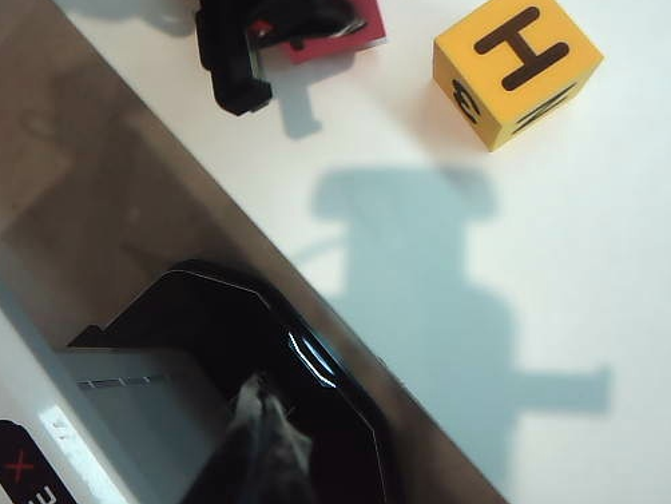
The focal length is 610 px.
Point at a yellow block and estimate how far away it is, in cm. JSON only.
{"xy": [515, 60], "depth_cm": 25.8}
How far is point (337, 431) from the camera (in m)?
0.90
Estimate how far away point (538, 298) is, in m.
0.29
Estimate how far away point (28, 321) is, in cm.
36.5
